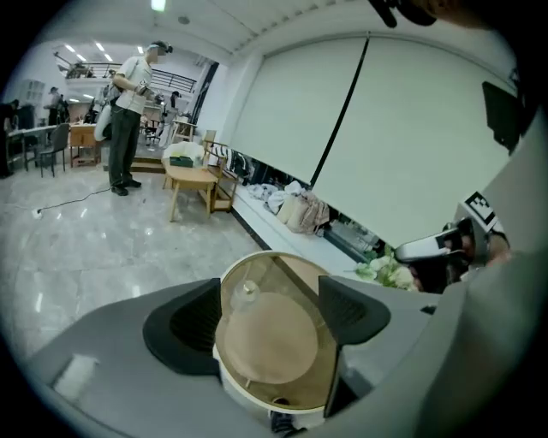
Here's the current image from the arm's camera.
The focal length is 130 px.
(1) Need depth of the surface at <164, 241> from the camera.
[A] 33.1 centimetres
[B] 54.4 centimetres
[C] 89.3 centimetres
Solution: C
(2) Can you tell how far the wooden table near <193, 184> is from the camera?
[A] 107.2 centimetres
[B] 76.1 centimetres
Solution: A
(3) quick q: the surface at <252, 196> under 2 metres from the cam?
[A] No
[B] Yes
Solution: B
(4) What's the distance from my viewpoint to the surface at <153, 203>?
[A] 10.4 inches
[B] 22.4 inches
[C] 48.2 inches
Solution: C
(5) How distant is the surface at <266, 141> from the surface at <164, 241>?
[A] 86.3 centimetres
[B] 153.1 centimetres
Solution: B
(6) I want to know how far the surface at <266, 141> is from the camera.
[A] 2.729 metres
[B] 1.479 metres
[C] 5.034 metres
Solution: B
